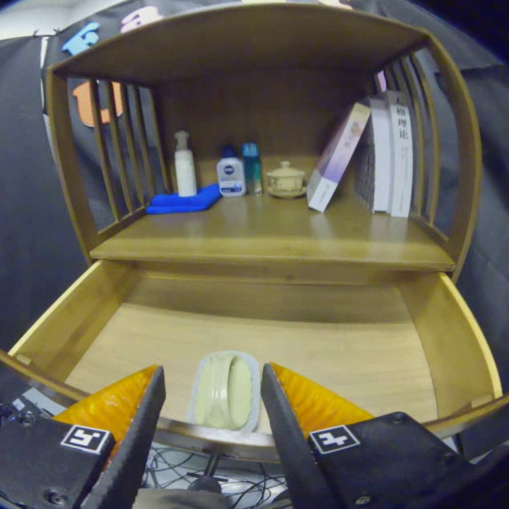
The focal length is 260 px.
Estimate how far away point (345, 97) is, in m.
0.40
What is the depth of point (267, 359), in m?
0.29
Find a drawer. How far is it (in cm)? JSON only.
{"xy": [369, 331], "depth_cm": 30.0}
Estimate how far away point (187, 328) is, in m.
0.36
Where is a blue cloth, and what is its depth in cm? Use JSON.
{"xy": [167, 203], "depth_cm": 52.2}
